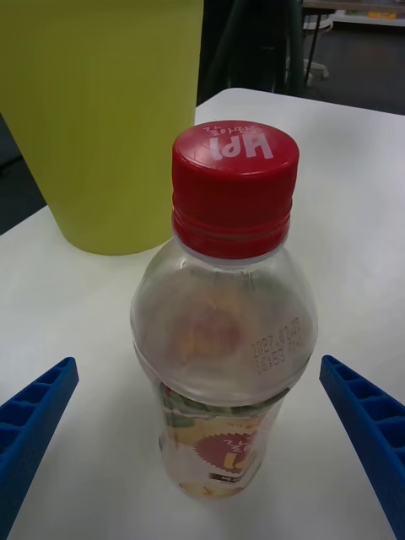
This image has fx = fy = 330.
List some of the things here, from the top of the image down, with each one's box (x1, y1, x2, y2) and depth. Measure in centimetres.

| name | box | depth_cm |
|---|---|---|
| yellow-green bin | [0, 0, 202, 255] | 23.8 |
| plastic bottle with red cap | [131, 121, 317, 499] | 9.3 |

